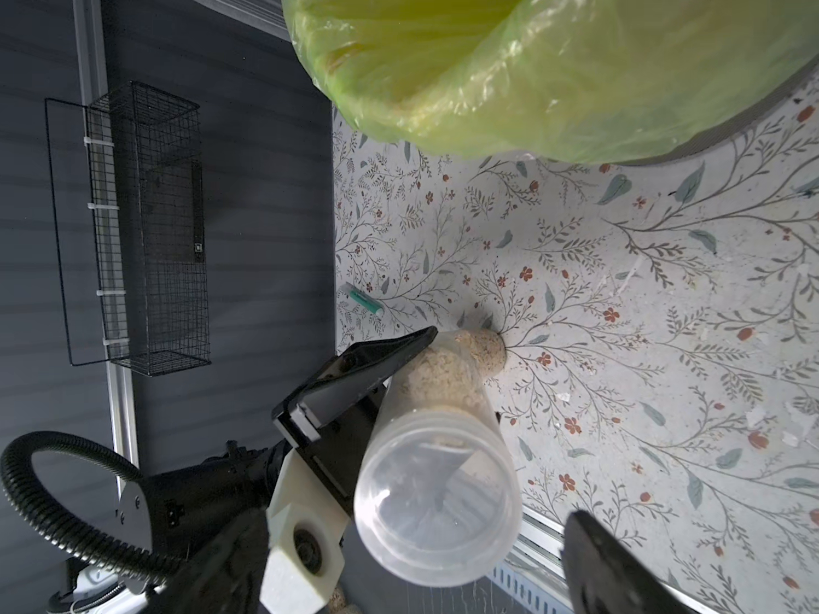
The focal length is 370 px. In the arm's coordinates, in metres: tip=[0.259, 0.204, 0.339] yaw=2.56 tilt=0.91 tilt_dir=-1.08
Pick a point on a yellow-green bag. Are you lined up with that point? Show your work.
Yellow-green bag: at (571, 80)
Where the gripper would land if lowered vertically: (484, 496)
Gap right in the picture ≈ 0.008 m
Gap up in the picture ≈ 0.121 m
Picture right, in the arm's axes = (cos(yaw), sin(yaw)) = (cos(2.56), sin(2.56)) = (-0.836, 0.549)
Picture up, in the arm's axes = (-sin(yaw), cos(yaw)) = (-0.549, -0.836)
Move = gap right * picture right + gap up * picture up = 0.008 * (-0.836, 0.549) + 0.121 * (-0.549, -0.836) = (-0.073, -0.097) m
Goal = tip + move = (0.259, 0.204) + (-0.073, -0.097) = (0.186, 0.107) m
Distance to move = sqrt((-0.073)^2 + (-0.097)^2) = 0.121 m
Lined up (within 0.02 m)? 0.121 >= 0.02, so no
